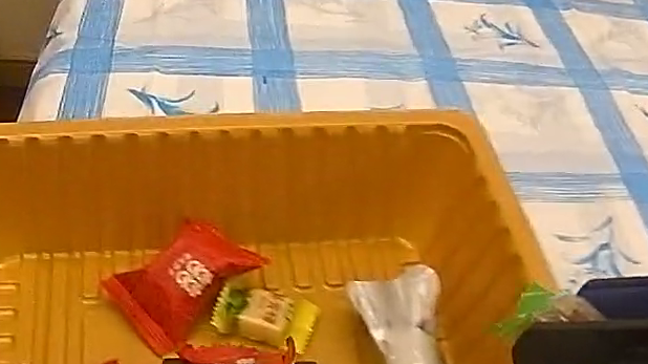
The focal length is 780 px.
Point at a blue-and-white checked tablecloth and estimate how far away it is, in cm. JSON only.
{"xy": [579, 49], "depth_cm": 56.6}
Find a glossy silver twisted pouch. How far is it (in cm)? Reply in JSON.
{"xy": [409, 354], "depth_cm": 33.2}
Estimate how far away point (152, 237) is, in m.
0.394
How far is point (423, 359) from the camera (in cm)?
32.8
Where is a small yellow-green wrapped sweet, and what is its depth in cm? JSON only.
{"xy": [268, 318], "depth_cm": 35.5}
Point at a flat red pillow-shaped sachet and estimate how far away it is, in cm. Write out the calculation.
Position in the image: (181, 281)
Endpoints: (131, 323), (235, 242)
Span in pixels = √((235 − 131)² + (323 − 242)²) = 132 px
Actual span ≈ 6.2 cm
Distance = focal length × actual span / span in pixels = 780 × 6.2 / 132 = 36.6 cm
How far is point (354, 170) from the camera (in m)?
0.387
